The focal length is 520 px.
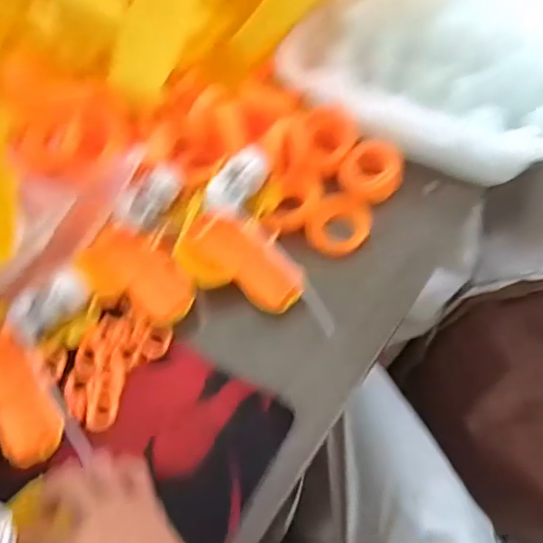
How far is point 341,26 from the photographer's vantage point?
1.744 feet

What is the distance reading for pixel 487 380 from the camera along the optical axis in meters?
0.651

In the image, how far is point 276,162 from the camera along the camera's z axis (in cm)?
51.5

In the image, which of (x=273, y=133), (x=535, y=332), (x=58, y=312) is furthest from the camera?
(x=535, y=332)

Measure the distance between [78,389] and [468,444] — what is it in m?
0.495

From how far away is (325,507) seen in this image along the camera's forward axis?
53.7 centimetres

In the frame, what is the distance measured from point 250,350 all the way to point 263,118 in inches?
9.14

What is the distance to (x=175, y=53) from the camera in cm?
51.6

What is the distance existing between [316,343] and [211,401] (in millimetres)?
103

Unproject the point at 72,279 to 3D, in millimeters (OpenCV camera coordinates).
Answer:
(-181, 8, 472)

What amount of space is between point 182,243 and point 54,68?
0.210 m

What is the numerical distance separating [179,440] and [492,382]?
414 millimetres

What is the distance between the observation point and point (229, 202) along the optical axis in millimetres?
496

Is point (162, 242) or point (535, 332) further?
point (535, 332)

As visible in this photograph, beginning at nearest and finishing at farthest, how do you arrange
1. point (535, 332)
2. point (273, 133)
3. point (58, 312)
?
point (58, 312) → point (273, 133) → point (535, 332)

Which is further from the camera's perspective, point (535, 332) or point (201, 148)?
point (535, 332)

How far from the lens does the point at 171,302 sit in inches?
18.53

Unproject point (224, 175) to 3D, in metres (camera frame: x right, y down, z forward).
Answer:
(-0.045, -0.092, 0.502)

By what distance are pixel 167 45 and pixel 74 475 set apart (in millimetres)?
396

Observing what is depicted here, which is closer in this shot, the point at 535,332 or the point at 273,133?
the point at 273,133

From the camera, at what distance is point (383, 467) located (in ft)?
1.704

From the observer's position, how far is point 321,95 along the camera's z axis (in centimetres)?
53.9

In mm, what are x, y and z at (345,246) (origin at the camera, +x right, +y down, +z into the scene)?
(71, -24, 500)
